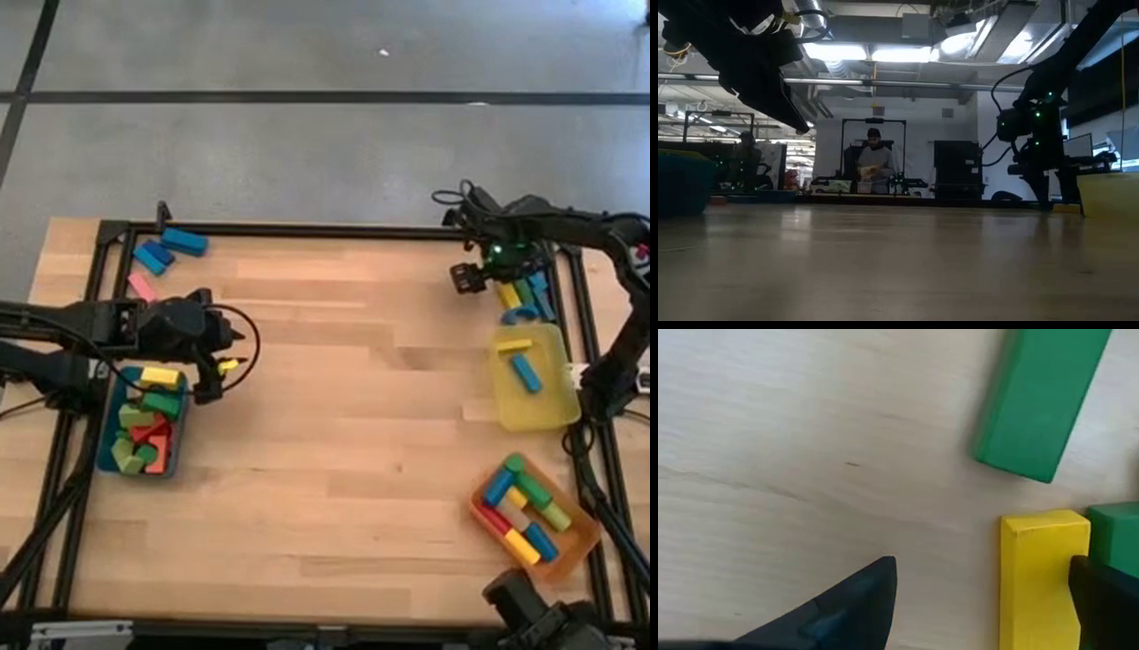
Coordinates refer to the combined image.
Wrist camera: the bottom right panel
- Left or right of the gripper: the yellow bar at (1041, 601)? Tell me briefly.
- With the gripper as reference, the yellow bar at (1041, 601) sits to the right.
